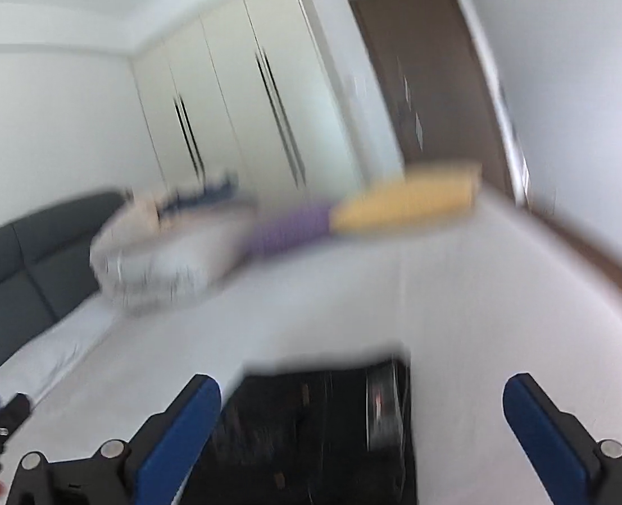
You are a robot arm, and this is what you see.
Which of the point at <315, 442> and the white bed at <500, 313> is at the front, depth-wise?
The point at <315, 442>.

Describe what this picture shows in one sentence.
A blurry view of a bedroom, with a dark folded item between two blue-padded gripper fingers on a white bed, and bedding, purple and yellow items, pale wardrobes and a brown door beyond.

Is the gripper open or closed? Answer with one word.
Open

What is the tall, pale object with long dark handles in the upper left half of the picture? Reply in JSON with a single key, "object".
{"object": "wardrobe"}

